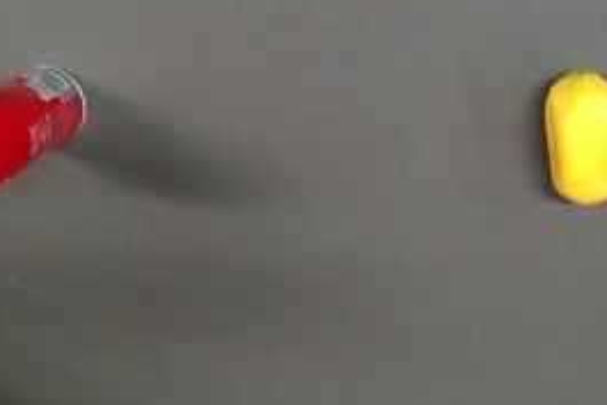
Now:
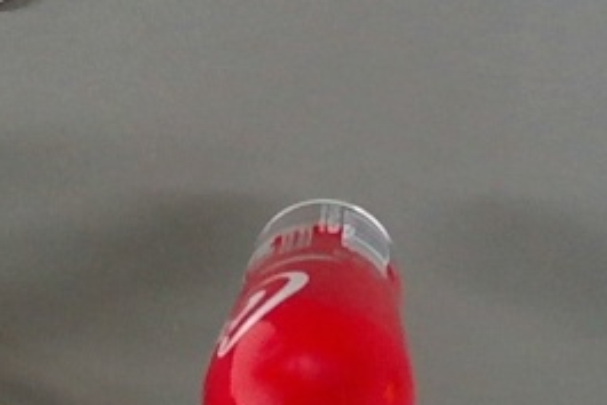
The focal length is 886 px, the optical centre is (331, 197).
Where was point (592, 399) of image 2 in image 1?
[299, 306]
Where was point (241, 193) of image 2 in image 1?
hidden
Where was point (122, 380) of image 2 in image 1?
out of view
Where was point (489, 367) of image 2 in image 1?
[215, 277]
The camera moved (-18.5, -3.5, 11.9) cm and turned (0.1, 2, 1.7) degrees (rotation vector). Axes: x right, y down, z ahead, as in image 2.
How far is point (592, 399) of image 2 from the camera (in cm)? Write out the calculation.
Same point in image 1: (299, 306)
Lens distortion: small
Without the rotation = (299, 306) rotated by (-0.1, -2, -1.7) degrees = (271, 309)
Disparity in x = 271 − 592 = -321 px
Pixels from centre = 271 − 331 = -60 px
Depth = (focal length × move right − pixels from centre × move ahead) ÷ disparity = (886 × (-18.5) − (-60) × 11.9) ÷ (-321) = (-16391 − (-714)) ÷ (-321) = -15677 ÷ (-321) = 48.8 cm
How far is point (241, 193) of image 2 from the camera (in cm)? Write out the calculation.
Same point in image 1: hidden, so can't triangulate
Depth ≈ 45.4 cm
